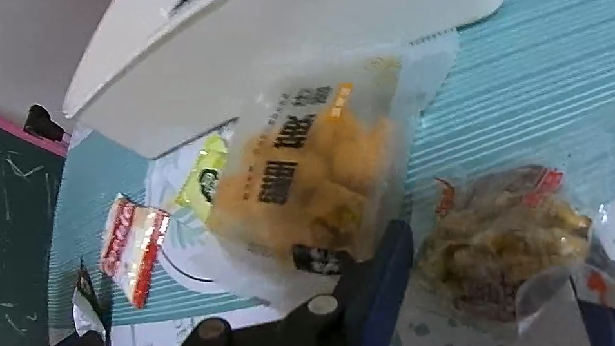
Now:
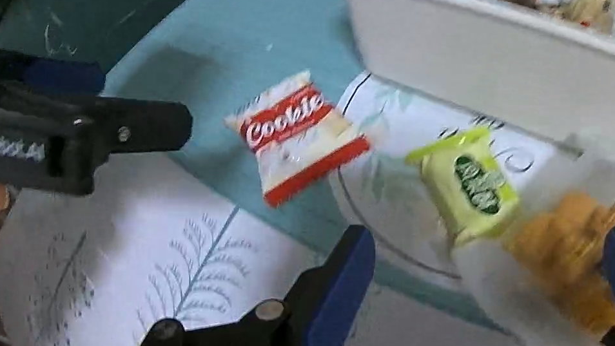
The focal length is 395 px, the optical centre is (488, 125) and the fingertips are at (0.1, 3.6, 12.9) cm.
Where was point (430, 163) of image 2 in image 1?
[188, 195]
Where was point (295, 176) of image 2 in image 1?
[139, 275]
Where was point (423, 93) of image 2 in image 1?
[182, 144]
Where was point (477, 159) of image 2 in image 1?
[210, 166]
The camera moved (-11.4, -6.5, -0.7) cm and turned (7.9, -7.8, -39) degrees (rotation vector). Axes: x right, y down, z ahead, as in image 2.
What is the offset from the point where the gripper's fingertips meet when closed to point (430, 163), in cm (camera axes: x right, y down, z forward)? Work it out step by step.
Match in image 1: (188, 195)
Lens distortion: too large to triangulate
Depth by eye ≈ 20.4 cm
Right of the camera = (x − centre x) × depth ÷ focal length = (430 − 488) × 20.4 ÷ 395 = -3.0 cm
Down from the camera = (y − centre y) × depth ÷ focal length = (163 − 125) × 20.4 ÷ 395 = 2.0 cm
Offset = (right, down, depth) − fingertips = (-3.0, 2.0, 20.4) − (0.1, 3.6, 12.9) = (-3.1, -1.6, 7.5) cm
Between the fingers? no
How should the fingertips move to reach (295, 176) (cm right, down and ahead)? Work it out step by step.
Match in image 1: (139, 275)
Lens distortion: too large to triangulate
Depth by eye ≈ 19.7 cm
Right of the camera ≈ -10.6 cm
Down from the camera ≈ 2.8 cm
Offset = (right, down, depth) − fingertips = (-10.6, 2.8, 19.7) − (0.1, 3.6, 12.9) = (-10.7, -0.8, 6.8) cm
Between the fingers? no
